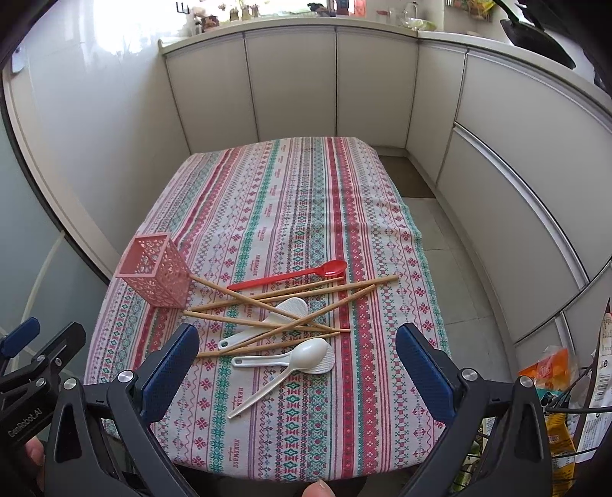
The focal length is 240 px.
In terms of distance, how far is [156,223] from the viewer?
1.550ft

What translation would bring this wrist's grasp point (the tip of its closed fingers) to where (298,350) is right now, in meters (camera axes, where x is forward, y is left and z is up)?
(0.148, 0.001, -0.078)

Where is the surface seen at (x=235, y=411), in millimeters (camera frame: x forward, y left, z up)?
(241, 79, -191)

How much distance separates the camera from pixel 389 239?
15.63 inches

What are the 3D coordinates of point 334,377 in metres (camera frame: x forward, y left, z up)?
(0.268, -0.046, -0.151)

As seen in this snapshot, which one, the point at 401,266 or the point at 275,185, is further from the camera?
the point at 275,185

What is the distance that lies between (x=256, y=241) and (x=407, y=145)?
114.0cm

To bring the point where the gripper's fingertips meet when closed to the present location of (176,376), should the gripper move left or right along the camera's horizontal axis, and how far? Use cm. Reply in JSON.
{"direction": "left", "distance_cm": 5.4}

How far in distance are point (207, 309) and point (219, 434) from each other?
187 millimetres

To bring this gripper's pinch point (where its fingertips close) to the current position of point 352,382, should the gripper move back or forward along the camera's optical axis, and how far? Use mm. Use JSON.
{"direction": "forward", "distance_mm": 133}

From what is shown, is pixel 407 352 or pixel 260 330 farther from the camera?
pixel 260 330

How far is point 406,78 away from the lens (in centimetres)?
79.8

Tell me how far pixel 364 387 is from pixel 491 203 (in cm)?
68.4

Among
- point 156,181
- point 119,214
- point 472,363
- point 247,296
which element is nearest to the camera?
point 247,296

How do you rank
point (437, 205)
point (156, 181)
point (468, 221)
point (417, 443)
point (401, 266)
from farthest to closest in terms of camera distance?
point (437, 205) → point (156, 181) → point (468, 221) → point (401, 266) → point (417, 443)

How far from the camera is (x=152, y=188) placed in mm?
808

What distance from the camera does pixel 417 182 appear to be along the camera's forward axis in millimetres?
1050

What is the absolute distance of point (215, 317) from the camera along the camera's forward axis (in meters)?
0.313

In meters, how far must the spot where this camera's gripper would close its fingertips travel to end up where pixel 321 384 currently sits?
0.184

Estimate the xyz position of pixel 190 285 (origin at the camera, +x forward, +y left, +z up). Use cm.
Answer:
(36.3, 18.1, -4.5)

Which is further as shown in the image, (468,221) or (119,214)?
(468,221)

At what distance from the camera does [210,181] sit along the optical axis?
22.05 inches

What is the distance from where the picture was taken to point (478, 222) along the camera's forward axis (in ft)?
2.058

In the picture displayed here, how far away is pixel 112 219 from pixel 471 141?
1.233 meters

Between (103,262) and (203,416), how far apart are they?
0.449 m

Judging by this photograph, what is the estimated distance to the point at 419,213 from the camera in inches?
35.63

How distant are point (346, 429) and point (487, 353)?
2.035 feet
